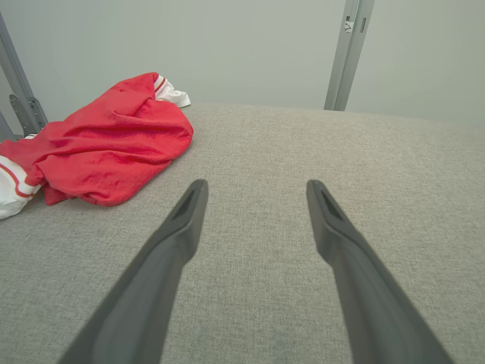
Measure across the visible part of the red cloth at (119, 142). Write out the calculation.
True size ≈ 16.9 cm
Endpoints: (38, 184), (181, 111)
Apparent size = √((181 - 38)² + (184 - 111)²) = 161 px
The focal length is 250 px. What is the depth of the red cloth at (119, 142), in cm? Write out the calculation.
Distance = focal length · true size / apparent size = 250 · 16.9 / 161 = 26.2 cm
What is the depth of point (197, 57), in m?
0.708
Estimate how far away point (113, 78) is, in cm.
75.8
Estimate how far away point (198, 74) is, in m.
0.736
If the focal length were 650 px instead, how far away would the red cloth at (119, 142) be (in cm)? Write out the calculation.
Distance = focal length · true size / apparent size = 650 · 16.9 / 161 = 68.2 cm
